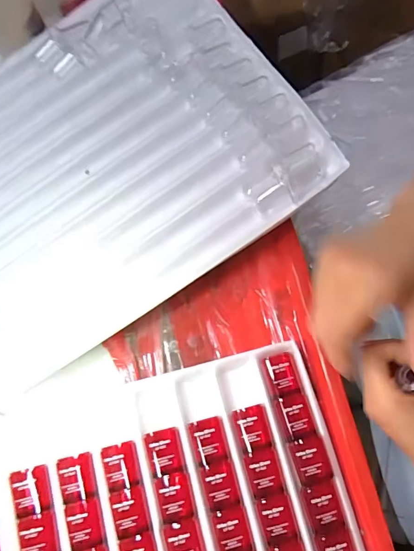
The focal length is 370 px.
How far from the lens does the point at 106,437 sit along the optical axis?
1.122 ft

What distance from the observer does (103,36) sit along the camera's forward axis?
43.5 centimetres

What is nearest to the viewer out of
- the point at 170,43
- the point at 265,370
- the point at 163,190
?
the point at 265,370

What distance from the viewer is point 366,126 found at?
23.76 inches

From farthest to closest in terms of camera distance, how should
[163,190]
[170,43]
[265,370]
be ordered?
1. [170,43]
2. [163,190]
3. [265,370]

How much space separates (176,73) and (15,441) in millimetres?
383

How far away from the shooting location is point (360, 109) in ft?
2.185

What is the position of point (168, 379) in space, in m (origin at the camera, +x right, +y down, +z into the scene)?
(-0.034, 0.105, 0.347)

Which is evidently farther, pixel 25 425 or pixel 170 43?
pixel 170 43

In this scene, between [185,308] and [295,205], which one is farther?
[185,308]

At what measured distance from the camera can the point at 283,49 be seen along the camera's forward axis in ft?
3.483

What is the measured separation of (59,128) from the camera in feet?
1.398

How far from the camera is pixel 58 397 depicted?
1.199ft

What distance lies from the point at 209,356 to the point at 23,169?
0.259m

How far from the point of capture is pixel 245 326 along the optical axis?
14.64 inches

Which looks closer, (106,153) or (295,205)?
(295,205)

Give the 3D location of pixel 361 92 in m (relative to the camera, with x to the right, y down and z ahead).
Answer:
(0.279, -0.302, 0.688)

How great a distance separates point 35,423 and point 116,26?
39.3 cm

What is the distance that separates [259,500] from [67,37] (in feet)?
1.583

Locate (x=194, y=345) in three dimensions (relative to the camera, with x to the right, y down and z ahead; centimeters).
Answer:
(-0.8, 7.8, 37.5)

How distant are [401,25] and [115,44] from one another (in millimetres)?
777

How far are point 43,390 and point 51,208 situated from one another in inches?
6.88

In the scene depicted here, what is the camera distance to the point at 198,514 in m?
0.294
